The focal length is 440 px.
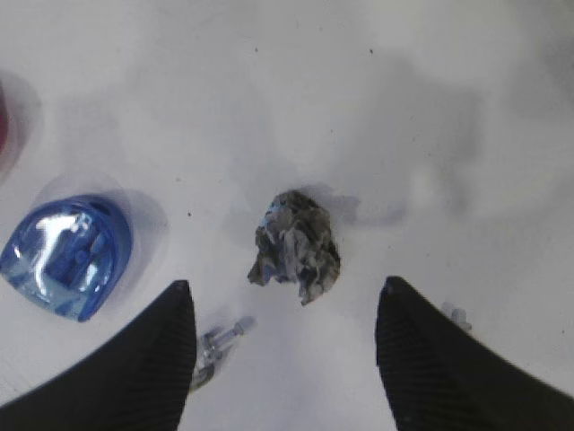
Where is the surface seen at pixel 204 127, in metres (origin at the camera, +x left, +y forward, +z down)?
(0.032, 0.164, -0.026)

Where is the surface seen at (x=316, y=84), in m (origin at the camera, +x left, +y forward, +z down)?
(-0.010, 0.164, -0.042)

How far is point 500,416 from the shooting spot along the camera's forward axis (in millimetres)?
61

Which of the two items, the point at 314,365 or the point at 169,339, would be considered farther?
the point at 314,365

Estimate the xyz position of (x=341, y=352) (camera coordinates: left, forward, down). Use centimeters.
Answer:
(-2.1, 17.5, 6.1)

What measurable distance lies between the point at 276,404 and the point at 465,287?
0.09 m

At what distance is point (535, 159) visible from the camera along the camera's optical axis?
0.556 ft

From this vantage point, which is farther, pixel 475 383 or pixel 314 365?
pixel 314 365

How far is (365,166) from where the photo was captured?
6.61 inches

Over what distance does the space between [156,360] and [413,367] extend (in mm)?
53

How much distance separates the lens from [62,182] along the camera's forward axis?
164 millimetres

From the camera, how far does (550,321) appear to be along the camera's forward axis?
0.18 m

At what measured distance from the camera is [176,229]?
168 mm

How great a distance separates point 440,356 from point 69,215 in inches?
4.86

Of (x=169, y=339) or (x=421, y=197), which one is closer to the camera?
(x=169, y=339)

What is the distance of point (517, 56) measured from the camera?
165 mm

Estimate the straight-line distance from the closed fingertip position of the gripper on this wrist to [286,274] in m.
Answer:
0.04

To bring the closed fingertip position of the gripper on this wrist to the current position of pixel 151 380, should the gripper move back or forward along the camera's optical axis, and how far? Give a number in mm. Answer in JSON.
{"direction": "back", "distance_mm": 37}

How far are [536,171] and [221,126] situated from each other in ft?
0.40

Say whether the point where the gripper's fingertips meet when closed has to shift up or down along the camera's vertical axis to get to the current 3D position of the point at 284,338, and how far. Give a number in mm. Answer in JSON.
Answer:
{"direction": "down", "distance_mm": 30}

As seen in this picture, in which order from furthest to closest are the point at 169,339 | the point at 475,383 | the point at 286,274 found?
the point at 286,274, the point at 169,339, the point at 475,383

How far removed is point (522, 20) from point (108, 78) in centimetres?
15.4

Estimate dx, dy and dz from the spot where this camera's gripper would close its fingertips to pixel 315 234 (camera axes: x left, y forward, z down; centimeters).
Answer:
(-1.0, 3.0, -1.3)

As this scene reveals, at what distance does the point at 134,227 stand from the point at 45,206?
3.1 centimetres

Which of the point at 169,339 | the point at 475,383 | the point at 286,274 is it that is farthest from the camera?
the point at 286,274

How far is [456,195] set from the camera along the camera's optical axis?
0.17 m

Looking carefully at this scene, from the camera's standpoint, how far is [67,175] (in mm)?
164
